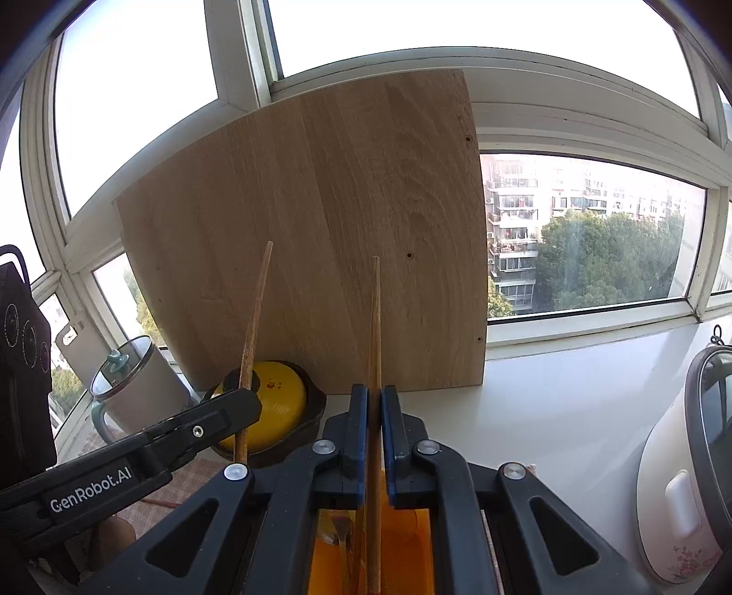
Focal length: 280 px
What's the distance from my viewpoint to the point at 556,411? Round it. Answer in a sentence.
The point at 556,411 has a depth from the camera of 31 cm.
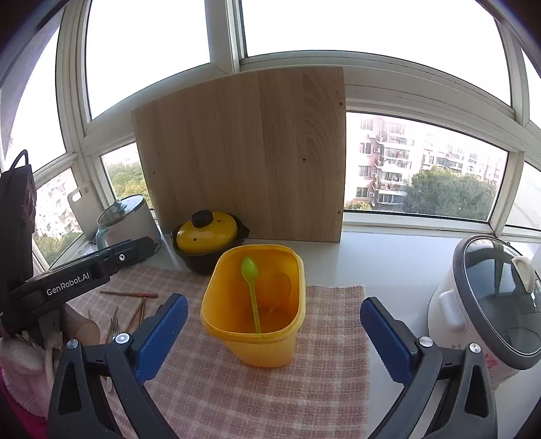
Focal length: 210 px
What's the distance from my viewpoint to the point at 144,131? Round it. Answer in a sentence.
The point at 144,131 has a depth from the camera of 44 cm.
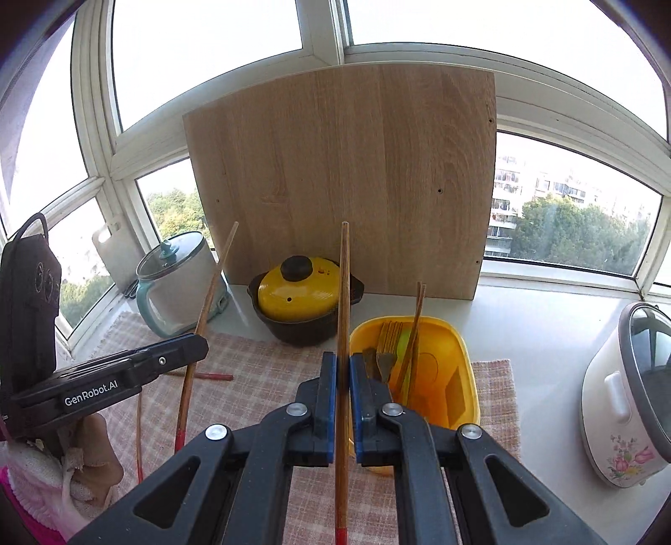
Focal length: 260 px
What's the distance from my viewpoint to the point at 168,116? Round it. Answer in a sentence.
The point at 168,116 has a depth from the camera of 38 cm.
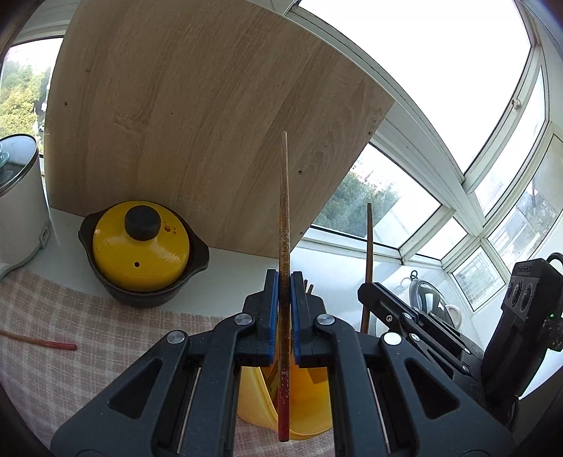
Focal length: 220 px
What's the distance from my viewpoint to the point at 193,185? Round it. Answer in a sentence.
The point at 193,185 has a depth from the camera of 32 cm.
